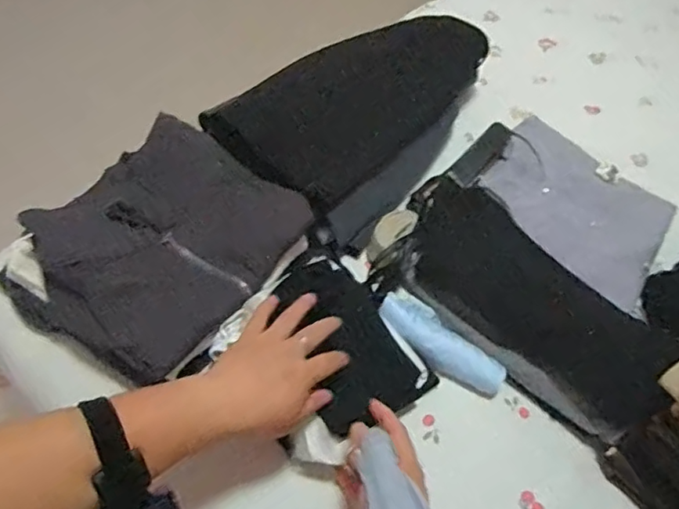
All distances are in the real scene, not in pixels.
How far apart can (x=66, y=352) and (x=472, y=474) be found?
0.454 meters

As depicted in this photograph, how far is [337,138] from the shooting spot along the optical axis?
2.289ft

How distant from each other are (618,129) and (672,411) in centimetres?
53.4

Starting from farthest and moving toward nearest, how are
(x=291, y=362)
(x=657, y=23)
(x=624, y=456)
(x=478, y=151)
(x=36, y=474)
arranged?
(x=657, y=23) → (x=478, y=151) → (x=624, y=456) → (x=291, y=362) → (x=36, y=474)

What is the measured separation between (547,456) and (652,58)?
2.585 feet

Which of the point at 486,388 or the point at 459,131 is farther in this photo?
the point at 459,131

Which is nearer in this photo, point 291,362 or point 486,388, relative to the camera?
point 291,362

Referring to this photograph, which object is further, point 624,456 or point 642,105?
point 642,105

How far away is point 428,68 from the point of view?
0.796 m

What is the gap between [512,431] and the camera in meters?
0.648

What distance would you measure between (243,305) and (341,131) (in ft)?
0.843

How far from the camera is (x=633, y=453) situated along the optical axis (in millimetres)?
605

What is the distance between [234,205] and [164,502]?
316mm

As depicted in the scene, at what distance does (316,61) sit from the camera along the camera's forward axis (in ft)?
2.472

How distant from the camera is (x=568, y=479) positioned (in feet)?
2.053

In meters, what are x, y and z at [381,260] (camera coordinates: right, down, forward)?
(0.049, 0.007, 0.681)

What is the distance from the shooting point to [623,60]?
3.400 feet

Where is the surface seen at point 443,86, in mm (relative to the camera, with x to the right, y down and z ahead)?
(142, -229, 785)

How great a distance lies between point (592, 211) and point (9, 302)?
0.737 meters

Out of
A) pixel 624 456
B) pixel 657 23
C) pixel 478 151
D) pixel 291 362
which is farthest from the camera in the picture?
pixel 657 23

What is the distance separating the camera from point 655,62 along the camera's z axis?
104.4 cm

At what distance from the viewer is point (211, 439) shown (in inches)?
17.90

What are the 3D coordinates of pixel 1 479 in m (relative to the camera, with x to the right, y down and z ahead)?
(-0.209, 0.139, 0.356)
